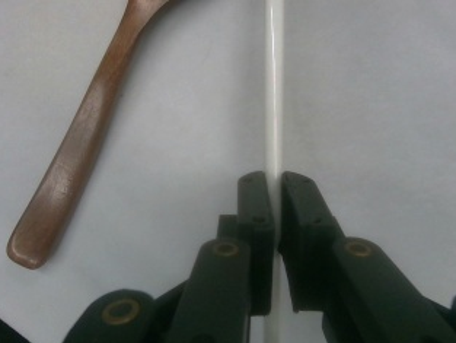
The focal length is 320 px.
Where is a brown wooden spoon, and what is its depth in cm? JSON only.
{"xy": [44, 221], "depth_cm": 12.2}
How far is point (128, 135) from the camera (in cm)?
12.8
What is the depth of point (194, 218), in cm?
12.9
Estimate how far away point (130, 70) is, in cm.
12.5
